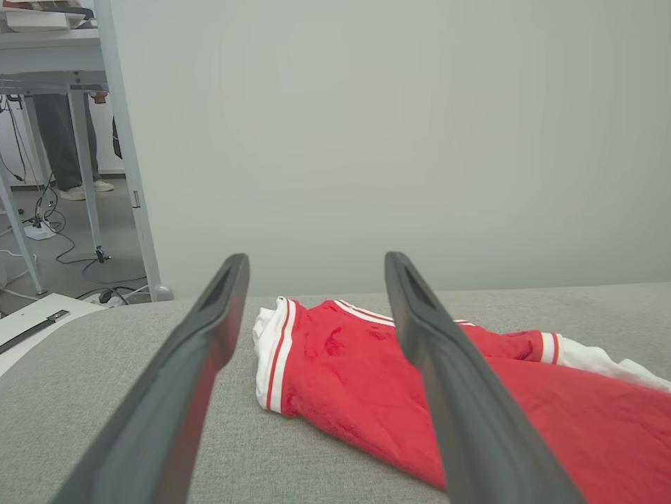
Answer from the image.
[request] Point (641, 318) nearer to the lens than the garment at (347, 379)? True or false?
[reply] False.
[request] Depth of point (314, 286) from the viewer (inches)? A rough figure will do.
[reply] About 27 in.
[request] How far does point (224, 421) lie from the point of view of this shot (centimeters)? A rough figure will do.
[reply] About 27 cm.
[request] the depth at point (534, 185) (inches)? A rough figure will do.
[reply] About 25 in.
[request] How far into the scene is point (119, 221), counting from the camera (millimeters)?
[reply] About 1653 mm.
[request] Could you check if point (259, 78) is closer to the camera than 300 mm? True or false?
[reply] False.
